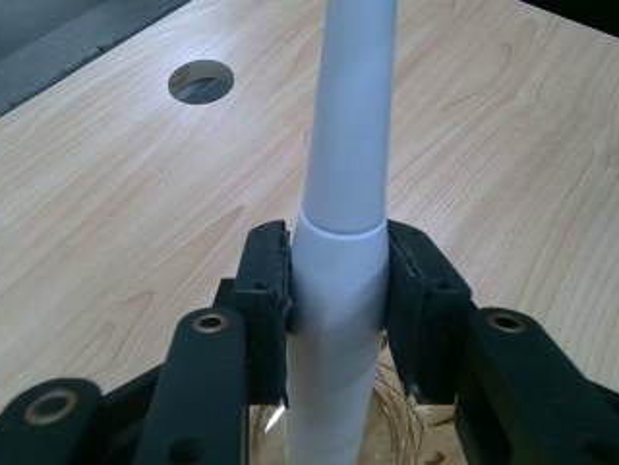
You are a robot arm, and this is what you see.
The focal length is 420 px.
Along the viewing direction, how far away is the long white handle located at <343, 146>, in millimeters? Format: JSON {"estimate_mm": 78}
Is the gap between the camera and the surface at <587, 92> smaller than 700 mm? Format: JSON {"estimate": true}
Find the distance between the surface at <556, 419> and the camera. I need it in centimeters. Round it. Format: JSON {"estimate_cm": 5}
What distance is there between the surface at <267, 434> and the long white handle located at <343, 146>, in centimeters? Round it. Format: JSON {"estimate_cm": 15}
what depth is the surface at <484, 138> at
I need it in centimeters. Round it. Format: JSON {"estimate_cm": 29}
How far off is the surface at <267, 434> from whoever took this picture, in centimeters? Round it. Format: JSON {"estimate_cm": 19}
